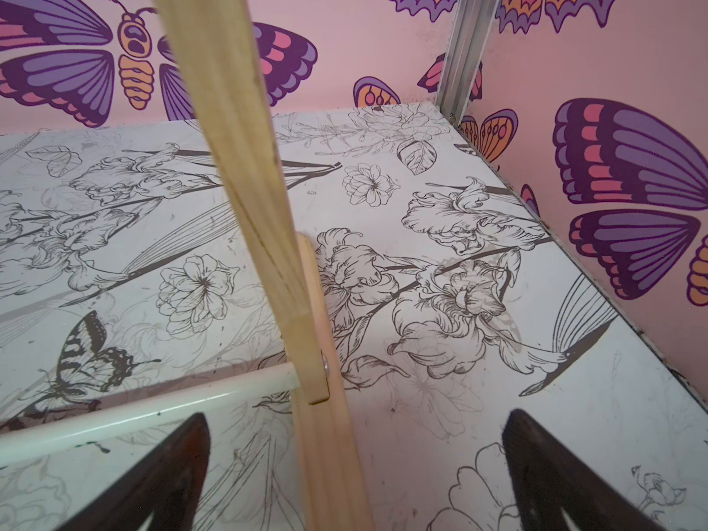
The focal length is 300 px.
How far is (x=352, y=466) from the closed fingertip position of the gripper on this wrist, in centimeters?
6.2

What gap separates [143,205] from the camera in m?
0.268

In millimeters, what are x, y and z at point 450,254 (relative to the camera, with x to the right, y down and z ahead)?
(81, -9, 251)

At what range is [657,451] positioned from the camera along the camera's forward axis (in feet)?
0.545

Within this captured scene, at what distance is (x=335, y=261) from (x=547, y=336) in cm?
16.0

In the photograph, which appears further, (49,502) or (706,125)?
(706,125)

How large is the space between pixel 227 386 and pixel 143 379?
0.209 ft

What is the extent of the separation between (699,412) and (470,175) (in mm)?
240

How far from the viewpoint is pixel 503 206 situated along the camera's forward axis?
0.293 m

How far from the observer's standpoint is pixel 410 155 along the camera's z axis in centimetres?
34.0

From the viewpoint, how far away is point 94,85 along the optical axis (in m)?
0.339

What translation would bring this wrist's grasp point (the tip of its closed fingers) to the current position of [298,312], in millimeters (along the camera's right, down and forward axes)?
(-20, -34, 5)

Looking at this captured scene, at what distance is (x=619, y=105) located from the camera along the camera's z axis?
24.1 cm

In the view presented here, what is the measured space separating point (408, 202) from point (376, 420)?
18.8 centimetres

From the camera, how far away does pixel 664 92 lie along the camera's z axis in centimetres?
21.2

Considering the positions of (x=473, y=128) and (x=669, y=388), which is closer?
(x=669, y=388)

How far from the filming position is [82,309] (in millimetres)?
203

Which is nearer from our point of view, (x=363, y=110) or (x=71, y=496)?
(x=71, y=496)

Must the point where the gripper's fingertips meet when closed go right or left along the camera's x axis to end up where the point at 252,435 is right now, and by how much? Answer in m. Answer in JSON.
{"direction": "left", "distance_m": 0.056}

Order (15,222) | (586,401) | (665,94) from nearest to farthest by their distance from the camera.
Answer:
(586,401)
(665,94)
(15,222)

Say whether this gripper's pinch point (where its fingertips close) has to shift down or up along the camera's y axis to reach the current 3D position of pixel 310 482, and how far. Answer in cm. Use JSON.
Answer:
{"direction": "down", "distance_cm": 4.6}

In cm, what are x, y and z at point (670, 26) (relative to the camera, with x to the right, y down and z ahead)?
(22.0, -15.5, 20.2)

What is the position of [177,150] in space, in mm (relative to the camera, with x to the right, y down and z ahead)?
(-190, -116, 323)

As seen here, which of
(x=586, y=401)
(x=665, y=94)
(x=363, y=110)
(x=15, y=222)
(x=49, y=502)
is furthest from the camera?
(x=363, y=110)

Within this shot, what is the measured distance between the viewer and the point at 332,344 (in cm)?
18.1

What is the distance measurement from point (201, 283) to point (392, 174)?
208mm

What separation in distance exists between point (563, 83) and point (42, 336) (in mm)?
458
